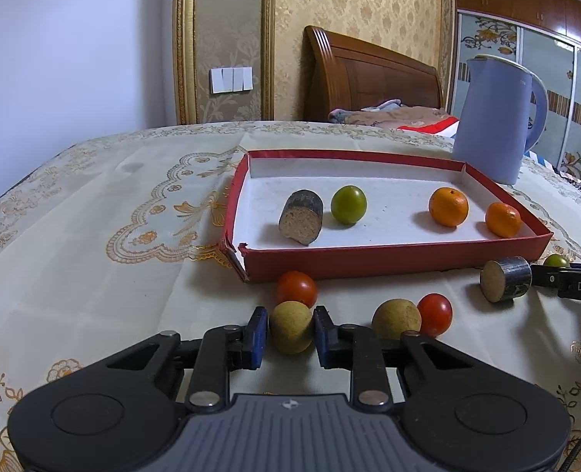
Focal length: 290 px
[request] Can you tell how far the spot at pixel (490,263) is from the camera? In millimeters, please. Tell me briefly.
[reply] I'd say 185 mm.
[request] Estimate how far from the lens the spot at pixel (356,38) is. In millimeters, please. Tell me briefly.
[reply] Looks like 1310 mm.
[request] Does the spot at pixel (510,261) or the spot at pixel (315,60) sit farther from the camera? Tell me briefly.
[reply] The spot at pixel (315,60) sits farther back.
[request] How much further away from here is the spot at pixel (446,89) than the spot at pixel (283,72)? In millimeters, please. Tell me briefly.
[reply] 1421 mm.
[request] In this picture, how far from the camera is the spot at pixel (97,194)? In millimeters, please. Tell me briefly.
[reply] The spot at pixel (97,194) sits about 313 mm away.
[request] So how far is the spot at pixel (490,263) from the spot at pixel (283,72)? In millimeters, please. Tell me briefly.
[reply] It's about 1166 mm.
